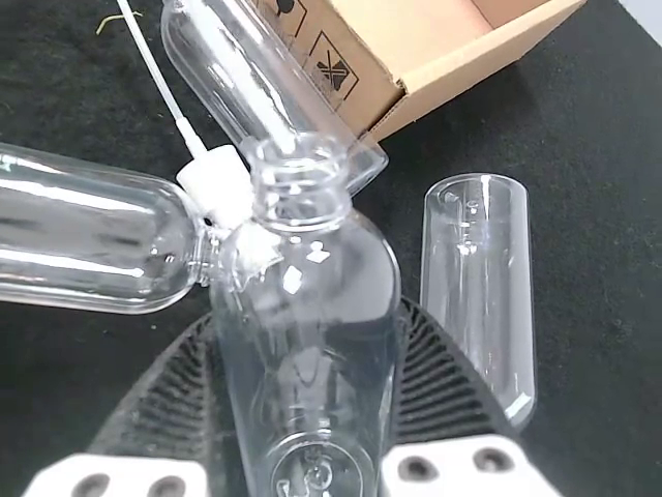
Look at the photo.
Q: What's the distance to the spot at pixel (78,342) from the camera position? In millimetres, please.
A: 140 millimetres.
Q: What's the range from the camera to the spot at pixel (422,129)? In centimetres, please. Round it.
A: 22 centimetres.
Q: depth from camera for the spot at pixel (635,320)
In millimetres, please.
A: 239 millimetres.
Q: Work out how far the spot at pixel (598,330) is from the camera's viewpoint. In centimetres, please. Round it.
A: 23 centimetres.
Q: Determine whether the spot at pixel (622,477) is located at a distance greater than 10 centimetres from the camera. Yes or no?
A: Yes.
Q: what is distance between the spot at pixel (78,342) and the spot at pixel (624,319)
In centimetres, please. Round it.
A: 24 centimetres.
